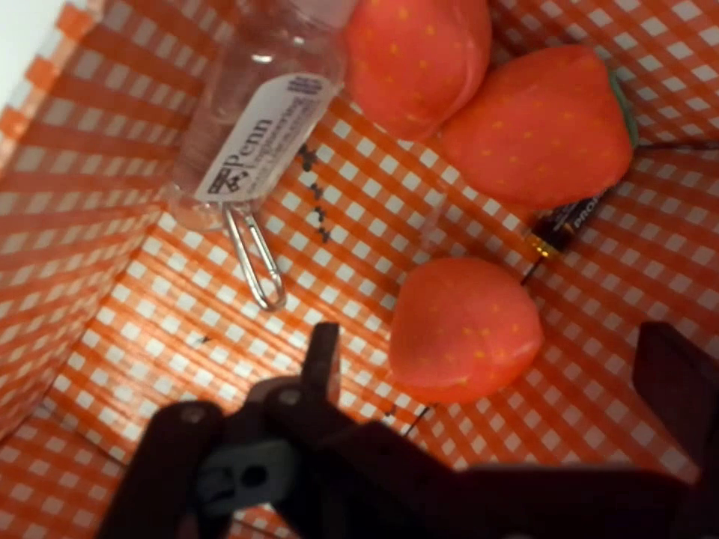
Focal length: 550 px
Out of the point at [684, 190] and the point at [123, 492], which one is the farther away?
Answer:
I think the point at [684, 190].
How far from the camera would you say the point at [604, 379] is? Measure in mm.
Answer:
Roughly 170 mm.
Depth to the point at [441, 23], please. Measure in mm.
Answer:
The point at [441, 23] sits about 148 mm away.
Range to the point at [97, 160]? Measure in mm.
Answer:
It's roughly 134 mm from the lens.
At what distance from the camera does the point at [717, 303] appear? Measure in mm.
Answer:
Roughly 153 mm.
